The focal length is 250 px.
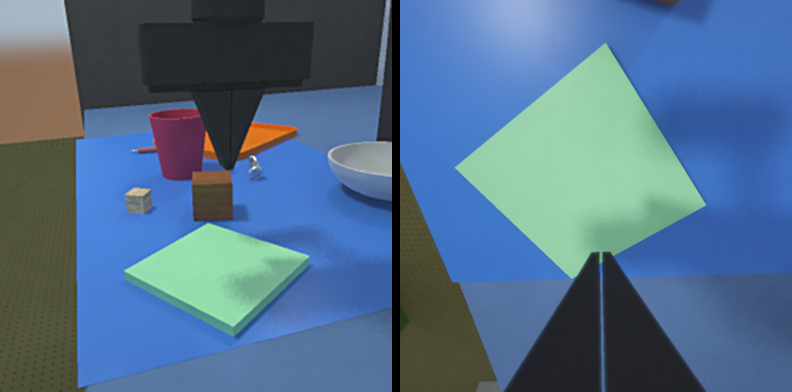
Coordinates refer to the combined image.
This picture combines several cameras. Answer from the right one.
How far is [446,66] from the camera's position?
132mm

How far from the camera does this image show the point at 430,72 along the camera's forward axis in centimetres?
13.4

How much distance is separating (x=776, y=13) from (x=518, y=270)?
22.0 centimetres

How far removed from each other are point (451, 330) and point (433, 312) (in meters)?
0.17

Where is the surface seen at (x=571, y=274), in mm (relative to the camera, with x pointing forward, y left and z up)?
(187, 18, -57)

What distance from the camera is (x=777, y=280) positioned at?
19.5 centimetres

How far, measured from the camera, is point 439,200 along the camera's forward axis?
17.1cm

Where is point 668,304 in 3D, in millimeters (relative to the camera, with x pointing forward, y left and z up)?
(211, -61, -90)

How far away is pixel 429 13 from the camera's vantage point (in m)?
0.12

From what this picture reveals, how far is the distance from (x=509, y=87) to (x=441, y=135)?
0.168 feet

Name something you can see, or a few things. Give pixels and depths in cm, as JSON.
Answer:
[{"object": "tile", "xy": [583, 168], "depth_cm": 14.7}]

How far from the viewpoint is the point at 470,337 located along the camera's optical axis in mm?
1628

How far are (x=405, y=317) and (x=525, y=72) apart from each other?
75.64 inches

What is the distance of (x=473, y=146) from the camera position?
152mm

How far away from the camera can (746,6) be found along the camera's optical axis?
0.377 ft
